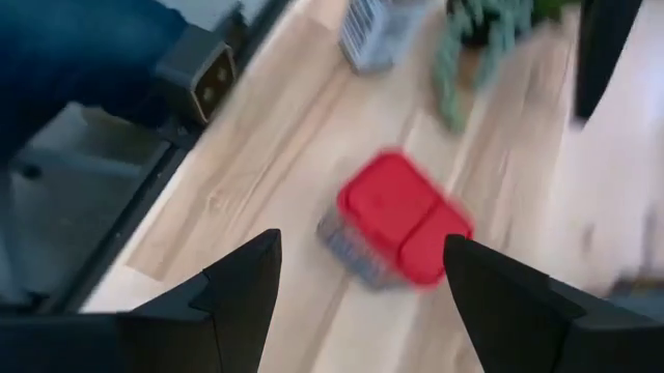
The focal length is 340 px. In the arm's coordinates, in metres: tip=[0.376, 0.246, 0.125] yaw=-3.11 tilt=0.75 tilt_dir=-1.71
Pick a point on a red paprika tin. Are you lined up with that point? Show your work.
Red paprika tin: pixel (386, 226)
Going straight down, the gripper lands at: (319, 285)
Gap right in the picture ≈ 0.021 m
Gap up in the picture ≈ 0.019 m
Picture right, in the arm's axes = (cos(yaw), sin(yaw)) = (cos(-3.11), sin(-3.11)) = (-1.000, -0.032)
Picture up, in the arm's axes = (-sin(yaw), cos(yaw)) = (0.032, -1.000)
Move = gap right × picture right + gap up × picture up = 0.021 × (-1.000, -0.032) + 0.019 × (0.032, -1.000) = (-0.020, -0.020) m
Goal = tip + move = (0.376, 0.246) + (-0.020, -0.020) = (0.356, 0.226) m
Length of the move = √((-0.020)² + (-0.020)²) = 0.028 m
Lined up (within 0.02 m)? 0.028 ≥ 0.02, so no
